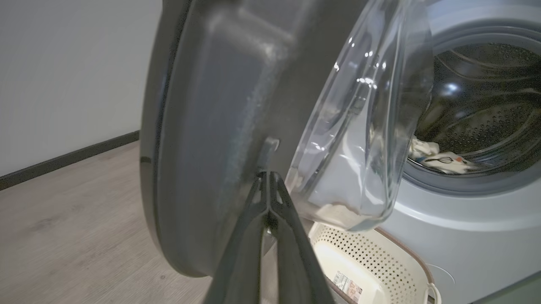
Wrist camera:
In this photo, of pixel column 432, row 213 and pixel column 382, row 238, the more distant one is pixel column 382, row 238.
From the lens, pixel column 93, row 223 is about fifty-eight centimetres away.
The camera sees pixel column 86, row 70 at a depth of sixty-five centimetres.
